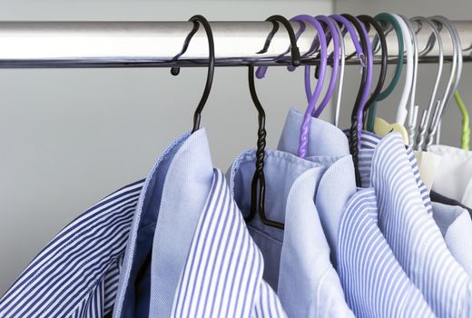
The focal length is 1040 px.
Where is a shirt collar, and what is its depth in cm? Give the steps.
Position in the image: (317, 136)
Edge pixels: (283, 129), (349, 146)
Size in pixels = √((349 - 283)² + (146 - 129)²) = 68 px
Real size ≈ 3.9 cm
Distance from the camera = focal length · real size / size in pixels = 1040 · 3.9 / 68 = 59.6 cm
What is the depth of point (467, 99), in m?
0.85
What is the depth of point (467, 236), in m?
0.58
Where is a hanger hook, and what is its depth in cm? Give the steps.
Position in the image: (360, 92)
Edge pixels: (357, 184), (362, 24)
Size in pixels = √((362 - 357)² + (184 - 24)²) = 160 px
Real size ≈ 9.5 cm
Distance from the camera = focal length · real size / size in pixels = 1040 · 9.5 / 160 = 61.8 cm
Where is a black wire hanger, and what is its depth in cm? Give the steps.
Position in the image: (261, 128)
Edge pixels: (250, 219), (280, 15)
Size in pixels = √((280 - 250)² + (219 - 15)²) = 206 px
Real size ≈ 12.3 cm
Distance from the camera = focal length · real size / size in pixels = 1040 · 12.3 / 206 = 62.1 cm
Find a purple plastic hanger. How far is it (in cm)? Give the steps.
Position in the image: (307, 78)
Edge pixels: (303, 156), (316, 20)
Size in pixels = √((316 - 303)² + (156 - 20)²) = 137 px
Real size ≈ 8.0 cm
Distance from the camera = focal length · real size / size in pixels = 1040 · 8.0 / 137 = 60.7 cm
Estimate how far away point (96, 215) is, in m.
0.59
